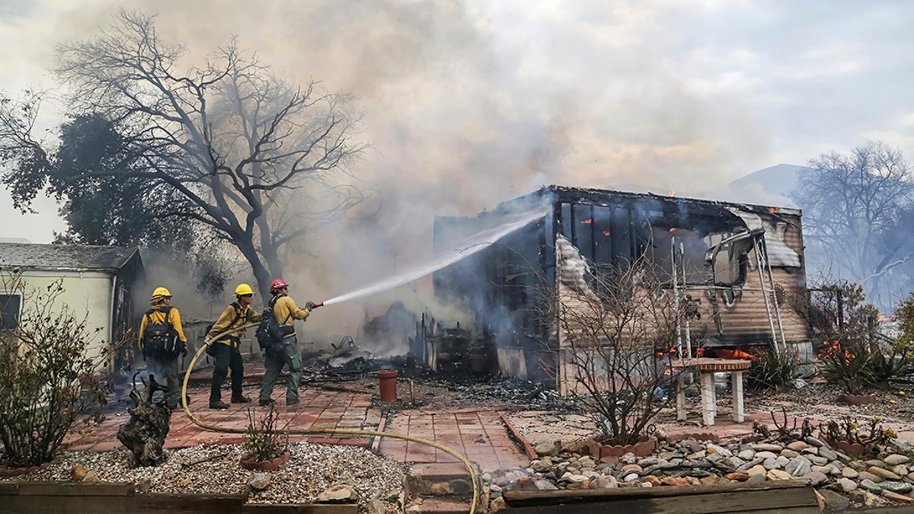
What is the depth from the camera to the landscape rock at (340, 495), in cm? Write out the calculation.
Edges: (316, 497), (359, 497)
Actual size across the view: about 31.9 cm
Size in the image = 359 - 316 = 43 px
Focal length: about 550 px
Depth = focal length * actual size / size in the image = 550 * 31.9 / 43 = 408.0 cm
